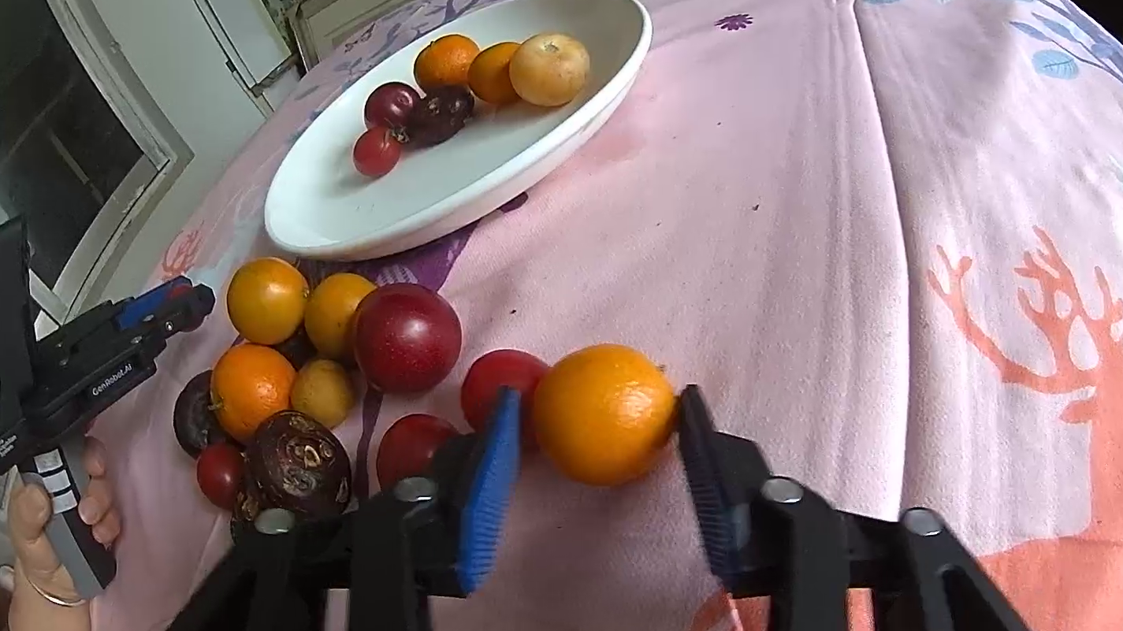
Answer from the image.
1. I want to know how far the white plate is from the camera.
10.2 inches.
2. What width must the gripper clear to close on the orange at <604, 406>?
1.4 inches.
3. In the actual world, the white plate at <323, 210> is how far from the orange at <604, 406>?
9.4 inches.
